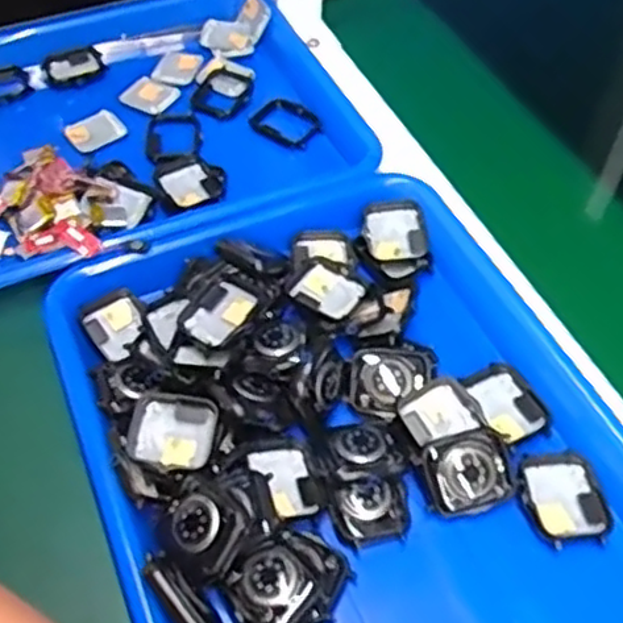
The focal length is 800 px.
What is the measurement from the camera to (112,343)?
0.451 metres

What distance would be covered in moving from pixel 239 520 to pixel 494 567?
12.5 centimetres

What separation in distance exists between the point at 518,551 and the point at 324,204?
22.4 cm

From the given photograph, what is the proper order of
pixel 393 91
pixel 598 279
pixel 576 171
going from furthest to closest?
pixel 598 279
pixel 576 171
pixel 393 91

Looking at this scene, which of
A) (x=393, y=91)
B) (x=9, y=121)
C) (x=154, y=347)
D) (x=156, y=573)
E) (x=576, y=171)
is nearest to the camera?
(x=156, y=573)

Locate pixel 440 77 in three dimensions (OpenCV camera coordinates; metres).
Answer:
(0.131, -0.241, 0.824)

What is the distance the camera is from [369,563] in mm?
390

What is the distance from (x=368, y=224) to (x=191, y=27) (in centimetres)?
25.5

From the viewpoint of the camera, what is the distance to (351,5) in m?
0.696

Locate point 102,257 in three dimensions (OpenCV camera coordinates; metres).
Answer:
(-0.123, -0.032, 0.464)

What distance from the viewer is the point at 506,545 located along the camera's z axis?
39.8 cm

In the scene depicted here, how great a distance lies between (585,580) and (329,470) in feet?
0.413

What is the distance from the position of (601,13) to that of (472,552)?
2.055 feet

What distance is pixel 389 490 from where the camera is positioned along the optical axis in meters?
0.399

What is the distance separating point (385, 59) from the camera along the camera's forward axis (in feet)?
2.531

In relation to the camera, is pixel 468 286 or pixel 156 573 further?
pixel 468 286

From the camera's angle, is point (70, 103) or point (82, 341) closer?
point (82, 341)

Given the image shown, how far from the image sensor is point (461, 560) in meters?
0.396

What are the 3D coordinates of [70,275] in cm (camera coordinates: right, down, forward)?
(-14.0, -2.1, 45.6)

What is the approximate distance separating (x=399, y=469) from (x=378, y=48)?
1.561ft

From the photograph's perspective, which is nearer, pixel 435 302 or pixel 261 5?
pixel 435 302

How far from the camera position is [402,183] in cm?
50.8

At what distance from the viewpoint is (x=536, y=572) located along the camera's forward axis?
0.393 metres
